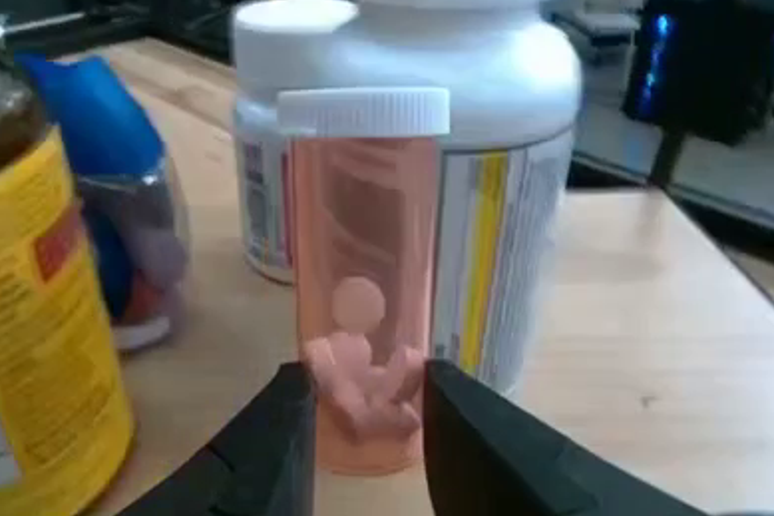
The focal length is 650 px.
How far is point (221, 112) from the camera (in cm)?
52.9
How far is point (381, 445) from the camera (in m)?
0.11
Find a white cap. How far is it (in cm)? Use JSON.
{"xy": [343, 110], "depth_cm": 9.4}
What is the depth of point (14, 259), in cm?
12.3
